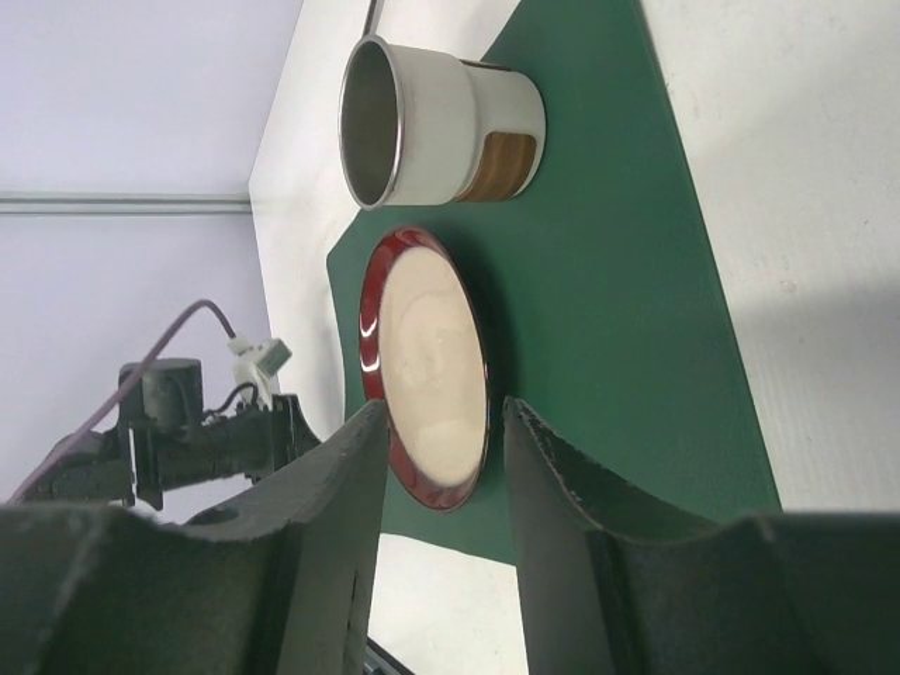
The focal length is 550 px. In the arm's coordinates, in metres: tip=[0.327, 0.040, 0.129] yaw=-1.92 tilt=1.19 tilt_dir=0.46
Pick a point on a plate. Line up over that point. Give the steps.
Plate: at (422, 352)
Going straight down, the gripper lands at: (717, 363)
Gap right in the image: about -0.226 m
Gap up in the image: about -0.033 m
Image right, in the arm's axes = (cos(yaw), sin(yaw)) = (cos(-1.92), sin(-1.92)) = (-0.342, -0.940)
Image up, in the arm's axes = (-sin(yaw), cos(yaw)) = (0.940, -0.342)
Move = gap right * image right + gap up * image up = -0.226 * (-0.342, -0.940) + (-0.033) * (0.940, -0.342) = (0.046, 0.224) m
New position = tip + move = (0.327, 0.040) + (0.046, 0.224) = (0.373, 0.264) m
Distance to move = sqrt(0.046^2 + 0.224^2) = 0.229 m
Lined up already (within 0.02 m)? 0.229 >= 0.02, so no
